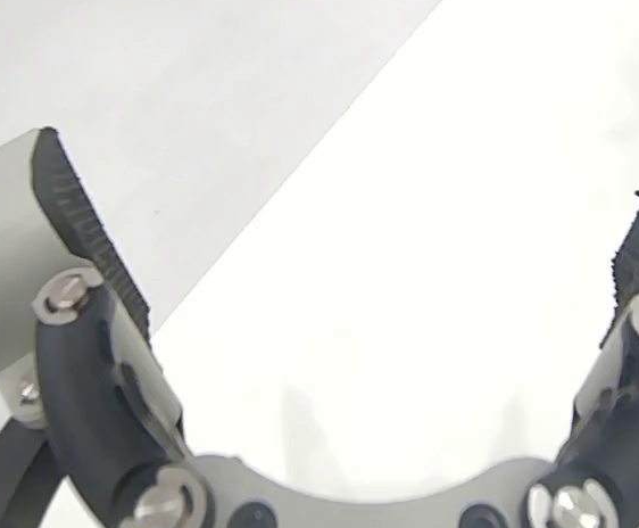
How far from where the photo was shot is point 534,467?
0.069 metres

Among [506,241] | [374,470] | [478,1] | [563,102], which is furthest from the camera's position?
[478,1]

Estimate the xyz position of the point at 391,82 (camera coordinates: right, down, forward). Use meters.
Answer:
(0.057, -0.143, 0.415)

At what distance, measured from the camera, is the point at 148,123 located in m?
1.220

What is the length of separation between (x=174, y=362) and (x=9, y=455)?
0.806 feet

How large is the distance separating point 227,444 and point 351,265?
120 mm

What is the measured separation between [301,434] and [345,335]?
5.7 cm

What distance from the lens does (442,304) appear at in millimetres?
337

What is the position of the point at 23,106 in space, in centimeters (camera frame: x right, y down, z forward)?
(-69.6, -36.5, 128.1)

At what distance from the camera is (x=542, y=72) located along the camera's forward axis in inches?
16.18

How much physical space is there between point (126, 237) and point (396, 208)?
847 mm

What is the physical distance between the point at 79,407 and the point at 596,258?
337mm

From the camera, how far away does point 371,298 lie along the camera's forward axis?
34.1 cm

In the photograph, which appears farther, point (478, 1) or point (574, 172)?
point (478, 1)

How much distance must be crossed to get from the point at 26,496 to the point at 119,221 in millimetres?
1094

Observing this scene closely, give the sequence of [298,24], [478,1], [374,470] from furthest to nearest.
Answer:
[298,24]
[478,1]
[374,470]

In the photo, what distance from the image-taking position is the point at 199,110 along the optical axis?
1218mm

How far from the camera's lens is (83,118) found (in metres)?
1.246

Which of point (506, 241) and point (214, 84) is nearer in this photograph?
point (506, 241)

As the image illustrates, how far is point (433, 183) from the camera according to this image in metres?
0.374

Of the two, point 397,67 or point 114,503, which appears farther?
point 397,67

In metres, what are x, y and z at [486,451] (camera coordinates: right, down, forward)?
(0.087, 0.097, 0.300)

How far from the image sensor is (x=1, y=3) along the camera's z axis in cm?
146.6
